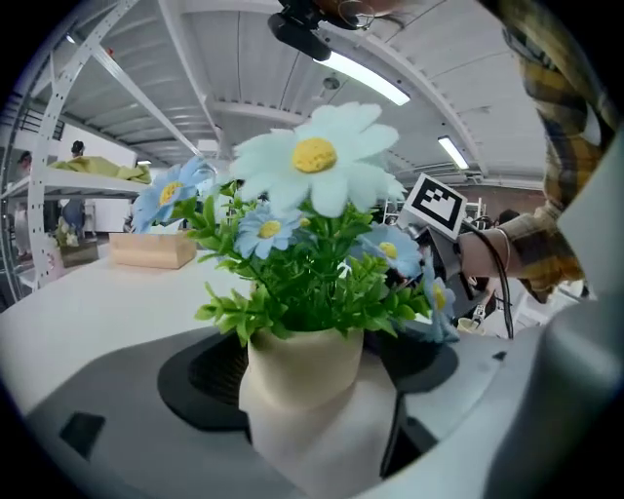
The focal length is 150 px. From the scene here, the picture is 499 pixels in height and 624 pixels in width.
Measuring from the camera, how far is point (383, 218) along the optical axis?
4.888 metres

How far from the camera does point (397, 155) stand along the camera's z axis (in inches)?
125.48

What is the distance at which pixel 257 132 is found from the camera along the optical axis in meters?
2.939

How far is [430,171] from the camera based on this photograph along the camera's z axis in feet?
10.385

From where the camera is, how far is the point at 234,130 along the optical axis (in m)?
2.784

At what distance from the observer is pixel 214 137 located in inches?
56.31

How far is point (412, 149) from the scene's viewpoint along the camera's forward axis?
268.8 centimetres

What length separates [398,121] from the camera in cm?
194.1

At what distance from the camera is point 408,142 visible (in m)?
2.502
